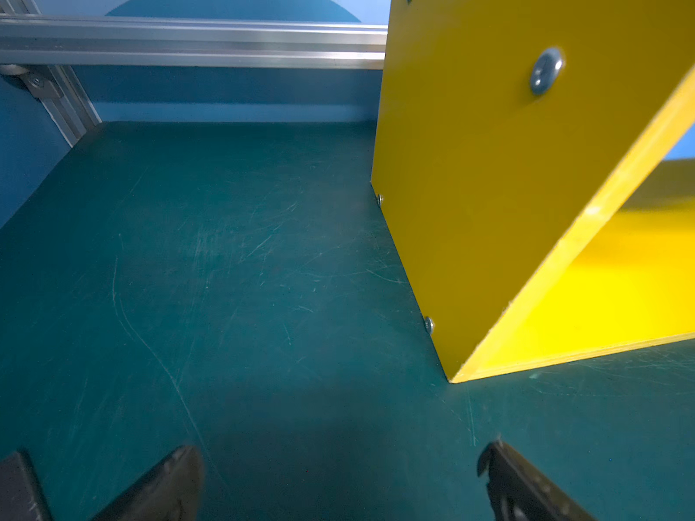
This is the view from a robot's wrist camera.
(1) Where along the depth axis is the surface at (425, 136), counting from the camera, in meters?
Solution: About 0.177 meters.
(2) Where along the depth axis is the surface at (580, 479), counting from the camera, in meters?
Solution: About 0.142 meters.
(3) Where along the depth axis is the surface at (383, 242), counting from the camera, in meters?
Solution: About 0.245 meters.
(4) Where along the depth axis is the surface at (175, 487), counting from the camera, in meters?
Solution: About 0.076 meters.
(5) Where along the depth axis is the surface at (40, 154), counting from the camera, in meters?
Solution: About 0.331 meters.
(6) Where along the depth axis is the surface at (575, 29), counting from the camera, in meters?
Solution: About 0.082 meters.
